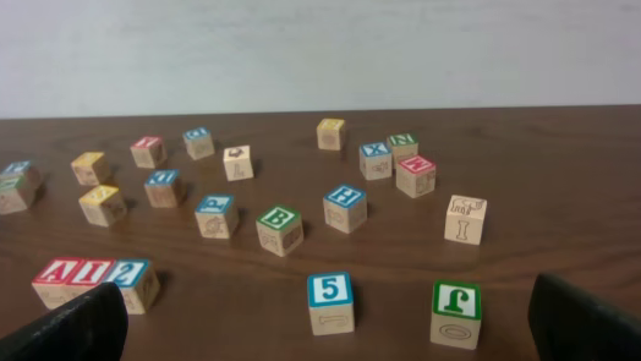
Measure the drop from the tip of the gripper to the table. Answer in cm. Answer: 17 cm
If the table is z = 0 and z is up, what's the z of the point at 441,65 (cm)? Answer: 7 cm
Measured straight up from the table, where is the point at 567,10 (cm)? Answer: 13 cm
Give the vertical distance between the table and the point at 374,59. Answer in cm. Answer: 8 cm
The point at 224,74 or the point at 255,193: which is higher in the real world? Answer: the point at 224,74
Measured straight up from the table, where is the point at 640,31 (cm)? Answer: 10 cm
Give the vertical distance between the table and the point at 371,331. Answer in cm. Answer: 0 cm
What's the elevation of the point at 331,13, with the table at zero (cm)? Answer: 15 cm
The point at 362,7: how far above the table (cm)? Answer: 15 cm
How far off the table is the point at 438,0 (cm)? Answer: 15 cm
